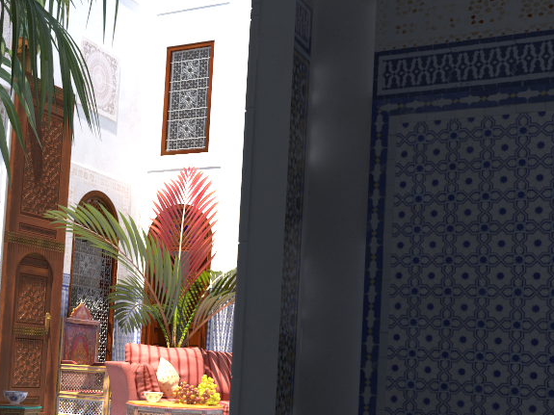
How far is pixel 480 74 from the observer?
64.0 inches

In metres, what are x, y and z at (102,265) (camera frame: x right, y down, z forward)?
(-1.47, 0.48, 7.02)

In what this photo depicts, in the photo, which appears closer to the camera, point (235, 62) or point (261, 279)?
point (261, 279)

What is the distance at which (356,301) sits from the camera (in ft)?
5.39

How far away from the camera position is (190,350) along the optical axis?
5688 mm

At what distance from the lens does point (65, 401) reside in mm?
5998

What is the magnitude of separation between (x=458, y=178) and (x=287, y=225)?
324 millimetres

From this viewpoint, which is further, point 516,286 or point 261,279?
point 516,286

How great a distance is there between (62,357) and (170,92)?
8.65 feet

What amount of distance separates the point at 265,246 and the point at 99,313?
5609 mm

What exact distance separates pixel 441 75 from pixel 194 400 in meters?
3.56

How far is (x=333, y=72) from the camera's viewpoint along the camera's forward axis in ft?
5.76

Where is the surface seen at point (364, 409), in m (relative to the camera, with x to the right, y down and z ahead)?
(0.17, 0.38, 1.58)

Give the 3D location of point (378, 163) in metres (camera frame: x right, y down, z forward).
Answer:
(0.19, -0.08, 1.67)

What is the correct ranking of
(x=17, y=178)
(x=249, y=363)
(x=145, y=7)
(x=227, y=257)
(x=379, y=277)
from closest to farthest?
(x=249, y=363) → (x=379, y=277) → (x=17, y=178) → (x=227, y=257) → (x=145, y=7)

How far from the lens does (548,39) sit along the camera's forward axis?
1.59 m

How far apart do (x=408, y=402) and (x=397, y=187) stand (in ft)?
1.34

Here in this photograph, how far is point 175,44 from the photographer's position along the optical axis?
7551mm

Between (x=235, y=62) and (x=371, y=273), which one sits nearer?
(x=371, y=273)

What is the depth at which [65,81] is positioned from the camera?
270 centimetres

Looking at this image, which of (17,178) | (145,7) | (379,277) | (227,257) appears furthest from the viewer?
(145,7)

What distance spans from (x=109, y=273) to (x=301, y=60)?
552 cm

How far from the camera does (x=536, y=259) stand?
1519 mm
